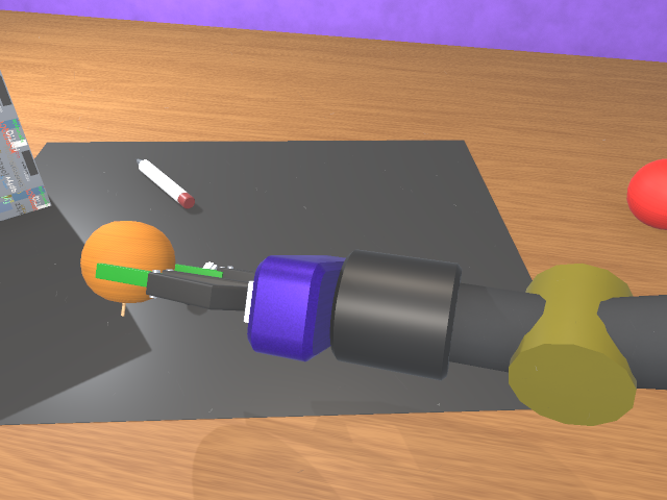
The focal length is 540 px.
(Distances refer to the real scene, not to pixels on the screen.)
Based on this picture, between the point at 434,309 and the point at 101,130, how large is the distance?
632 millimetres

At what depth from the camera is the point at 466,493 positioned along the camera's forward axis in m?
0.369

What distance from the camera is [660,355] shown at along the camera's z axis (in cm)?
26.9

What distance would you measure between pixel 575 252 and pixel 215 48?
0.771m

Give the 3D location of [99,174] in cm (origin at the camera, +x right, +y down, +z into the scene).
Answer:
(-29.2, -9.4, 67.5)

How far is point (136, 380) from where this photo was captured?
0.435 m

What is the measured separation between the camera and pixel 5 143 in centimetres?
55.7

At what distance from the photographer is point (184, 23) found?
3.739 ft

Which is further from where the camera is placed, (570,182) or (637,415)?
(570,182)

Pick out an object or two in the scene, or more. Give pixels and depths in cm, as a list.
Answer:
- marker [166,183]: 63.4 cm

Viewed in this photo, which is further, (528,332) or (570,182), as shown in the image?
(570,182)

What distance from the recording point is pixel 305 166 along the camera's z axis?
700 millimetres

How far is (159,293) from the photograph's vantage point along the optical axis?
32.5cm

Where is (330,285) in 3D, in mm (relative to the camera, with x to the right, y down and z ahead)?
(-2, 21, 314)

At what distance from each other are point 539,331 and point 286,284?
141 millimetres

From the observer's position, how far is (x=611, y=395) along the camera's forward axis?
0.288 m

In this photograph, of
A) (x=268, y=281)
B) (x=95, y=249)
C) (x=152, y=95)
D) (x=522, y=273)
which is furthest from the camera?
(x=152, y=95)

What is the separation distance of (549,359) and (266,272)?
160 mm
